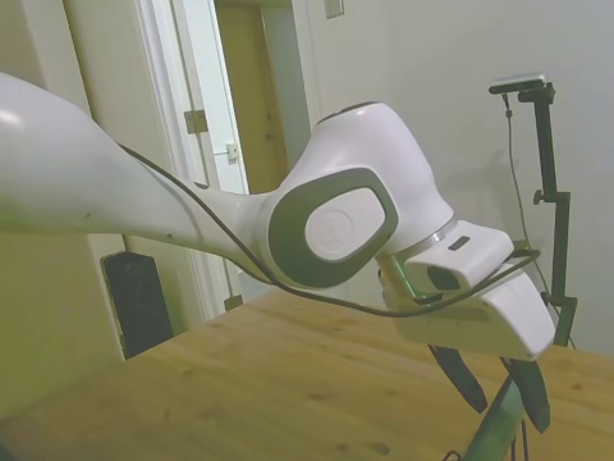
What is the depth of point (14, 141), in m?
0.311
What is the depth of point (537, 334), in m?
0.409
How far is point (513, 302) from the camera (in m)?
0.406
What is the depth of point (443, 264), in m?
0.419
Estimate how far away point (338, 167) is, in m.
0.416
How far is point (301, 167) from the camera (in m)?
0.421
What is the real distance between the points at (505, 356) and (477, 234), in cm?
11.4
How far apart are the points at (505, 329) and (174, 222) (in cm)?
30.6
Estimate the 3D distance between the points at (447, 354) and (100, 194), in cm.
36.6
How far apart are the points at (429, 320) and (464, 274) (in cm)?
12.3
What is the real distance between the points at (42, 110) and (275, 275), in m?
0.205
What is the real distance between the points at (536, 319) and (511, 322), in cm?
2.5
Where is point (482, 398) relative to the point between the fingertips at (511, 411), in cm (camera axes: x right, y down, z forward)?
-2.0, -0.1, 3.5
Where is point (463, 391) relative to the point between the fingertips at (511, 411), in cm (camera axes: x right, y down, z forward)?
-4.2, -1.1, 3.1
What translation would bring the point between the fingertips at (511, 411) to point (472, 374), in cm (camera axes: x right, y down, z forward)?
-3.2, -2.9, 3.2
